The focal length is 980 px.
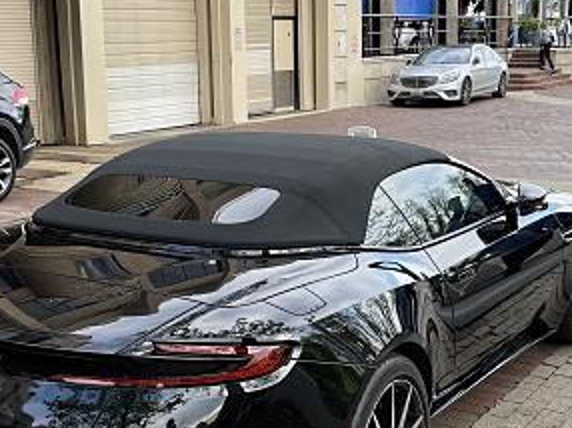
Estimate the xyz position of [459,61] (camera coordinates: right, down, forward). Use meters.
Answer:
(4.44, -3.94, 25.54)

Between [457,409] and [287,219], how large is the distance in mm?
1753

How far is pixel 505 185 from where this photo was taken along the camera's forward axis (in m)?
5.41

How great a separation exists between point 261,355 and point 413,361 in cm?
92

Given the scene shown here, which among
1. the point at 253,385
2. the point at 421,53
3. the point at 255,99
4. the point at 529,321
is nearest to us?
the point at 253,385

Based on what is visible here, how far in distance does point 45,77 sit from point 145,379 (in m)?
15.2

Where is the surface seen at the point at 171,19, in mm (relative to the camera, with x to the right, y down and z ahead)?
(-2373, -4014, 20084)

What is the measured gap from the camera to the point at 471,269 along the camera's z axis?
14.1ft

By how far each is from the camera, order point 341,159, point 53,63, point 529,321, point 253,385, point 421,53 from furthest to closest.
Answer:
1. point 421,53
2. point 53,63
3. point 529,321
4. point 341,159
5. point 253,385

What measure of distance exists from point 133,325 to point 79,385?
9.5 inches

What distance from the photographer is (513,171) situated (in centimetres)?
1342

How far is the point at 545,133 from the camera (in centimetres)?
1863

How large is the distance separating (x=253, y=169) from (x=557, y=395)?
2.21 m

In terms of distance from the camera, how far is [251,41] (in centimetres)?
2279

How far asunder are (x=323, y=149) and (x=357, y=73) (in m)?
21.8

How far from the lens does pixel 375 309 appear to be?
3.48 meters

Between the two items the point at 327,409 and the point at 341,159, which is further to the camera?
the point at 341,159

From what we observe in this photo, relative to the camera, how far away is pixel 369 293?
3.52 meters

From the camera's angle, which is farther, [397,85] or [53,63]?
[397,85]

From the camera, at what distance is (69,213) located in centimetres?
415

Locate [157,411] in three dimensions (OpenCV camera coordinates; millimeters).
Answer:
(-379, 578, 2860)

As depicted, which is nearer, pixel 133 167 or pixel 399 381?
pixel 399 381

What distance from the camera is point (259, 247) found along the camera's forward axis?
12.0ft
